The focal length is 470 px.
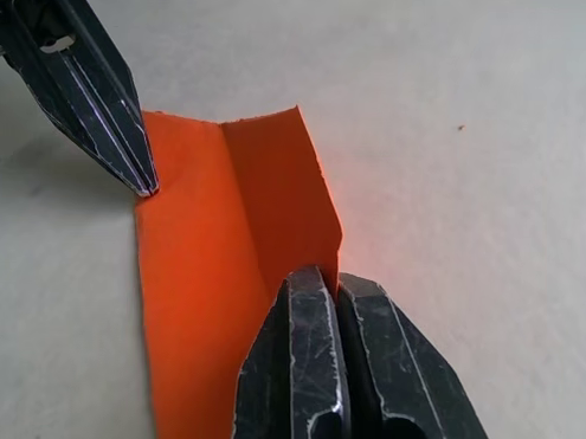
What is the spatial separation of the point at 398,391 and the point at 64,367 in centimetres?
10.6

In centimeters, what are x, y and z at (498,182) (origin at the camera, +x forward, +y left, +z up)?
(13.0, -5.8, 1.0)

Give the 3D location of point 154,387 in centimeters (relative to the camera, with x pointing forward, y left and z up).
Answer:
(11.9, 3.6, -4.4)

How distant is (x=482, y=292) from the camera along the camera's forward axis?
0.113 metres

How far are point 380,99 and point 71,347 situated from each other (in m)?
0.125

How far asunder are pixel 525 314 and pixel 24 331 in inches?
5.54

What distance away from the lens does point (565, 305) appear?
0.348ft

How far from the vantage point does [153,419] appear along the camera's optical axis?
0.115m

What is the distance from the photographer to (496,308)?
11.0cm

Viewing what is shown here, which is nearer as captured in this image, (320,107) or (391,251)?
(391,251)

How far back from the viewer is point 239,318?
0.128m

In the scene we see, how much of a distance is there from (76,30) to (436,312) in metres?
0.141

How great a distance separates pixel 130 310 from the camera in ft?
0.445

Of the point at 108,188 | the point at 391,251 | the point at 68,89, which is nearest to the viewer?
the point at 391,251

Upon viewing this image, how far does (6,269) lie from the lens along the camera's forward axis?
15.7cm

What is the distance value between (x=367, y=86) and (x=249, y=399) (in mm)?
130

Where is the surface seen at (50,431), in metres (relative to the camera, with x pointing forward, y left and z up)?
(0.120, 0.063, -0.055)

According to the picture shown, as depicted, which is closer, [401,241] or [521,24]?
[401,241]

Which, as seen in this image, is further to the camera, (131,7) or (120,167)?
(131,7)

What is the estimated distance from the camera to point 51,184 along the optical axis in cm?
17.7

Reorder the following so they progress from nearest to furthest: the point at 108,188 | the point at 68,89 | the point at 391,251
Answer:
1. the point at 391,251
2. the point at 68,89
3. the point at 108,188

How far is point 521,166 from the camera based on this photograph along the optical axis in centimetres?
13.1

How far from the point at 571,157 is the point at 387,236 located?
56 mm
